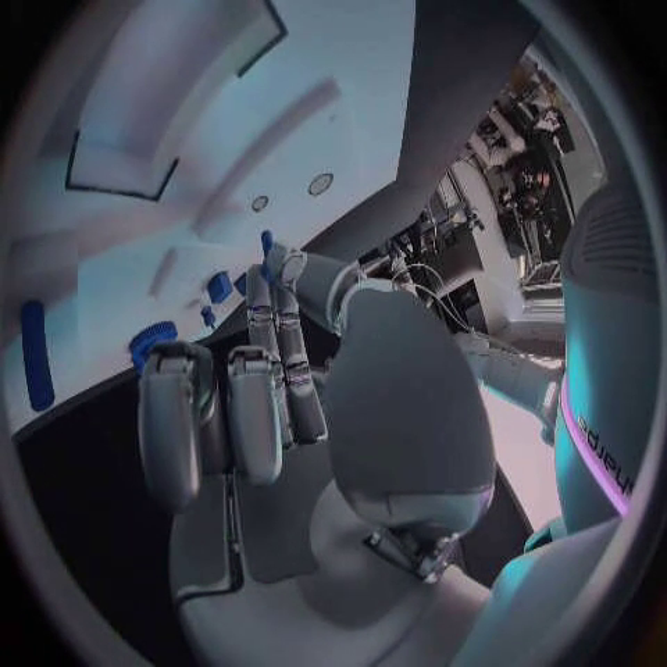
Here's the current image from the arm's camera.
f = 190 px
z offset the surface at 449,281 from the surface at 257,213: 1150 millimetres
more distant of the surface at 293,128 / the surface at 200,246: The surface at 200,246
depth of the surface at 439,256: 1261 millimetres
